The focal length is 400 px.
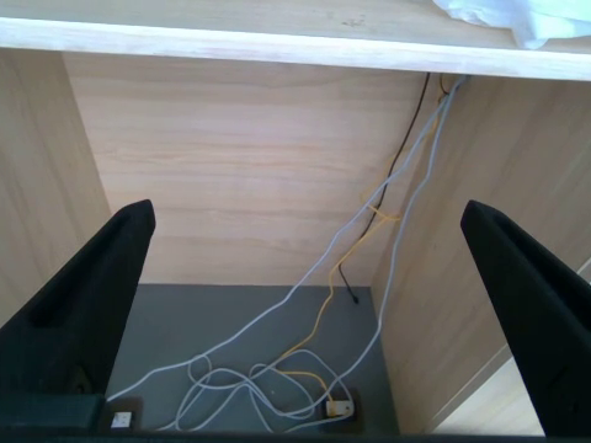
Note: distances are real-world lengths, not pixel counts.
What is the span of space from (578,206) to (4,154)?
30.38 inches

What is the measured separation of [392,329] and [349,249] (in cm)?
24.3

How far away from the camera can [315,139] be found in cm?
92.1

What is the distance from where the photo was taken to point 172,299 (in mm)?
1222

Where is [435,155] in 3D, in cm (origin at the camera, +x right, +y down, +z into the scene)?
(29.3, -13.7, 88.8)

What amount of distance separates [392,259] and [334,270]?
188mm

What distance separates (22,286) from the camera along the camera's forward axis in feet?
2.130

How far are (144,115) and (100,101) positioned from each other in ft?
0.286

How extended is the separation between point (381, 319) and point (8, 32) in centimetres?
111.9

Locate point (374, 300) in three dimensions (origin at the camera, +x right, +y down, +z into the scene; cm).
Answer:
(23.8, 24.0, 125.4)

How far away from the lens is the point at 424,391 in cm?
91.9

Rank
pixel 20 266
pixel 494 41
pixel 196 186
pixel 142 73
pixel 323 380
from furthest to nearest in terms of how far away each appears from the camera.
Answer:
1. pixel 323 380
2. pixel 196 186
3. pixel 142 73
4. pixel 20 266
5. pixel 494 41

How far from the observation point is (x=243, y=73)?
81.0 centimetres

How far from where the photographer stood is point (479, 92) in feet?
2.432

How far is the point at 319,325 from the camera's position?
1205mm

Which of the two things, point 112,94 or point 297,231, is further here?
point 297,231

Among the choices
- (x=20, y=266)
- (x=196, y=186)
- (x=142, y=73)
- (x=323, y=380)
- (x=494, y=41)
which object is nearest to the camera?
(x=494, y=41)

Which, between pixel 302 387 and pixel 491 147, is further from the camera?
pixel 302 387

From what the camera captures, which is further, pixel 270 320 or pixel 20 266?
pixel 270 320

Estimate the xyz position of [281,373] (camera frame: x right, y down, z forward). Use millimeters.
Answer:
(-38, 408, 1108)

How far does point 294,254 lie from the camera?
1184mm

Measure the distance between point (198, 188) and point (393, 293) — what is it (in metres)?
0.574

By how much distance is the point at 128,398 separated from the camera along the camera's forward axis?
1.034 meters
